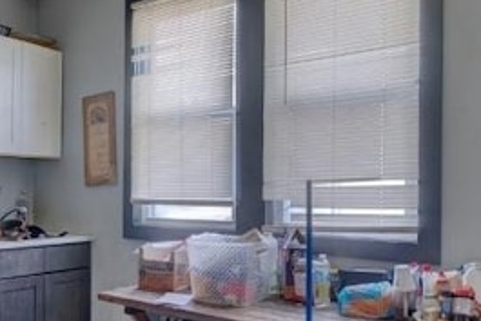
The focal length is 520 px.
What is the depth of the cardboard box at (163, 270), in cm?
259.0
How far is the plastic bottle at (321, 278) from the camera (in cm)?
232.6
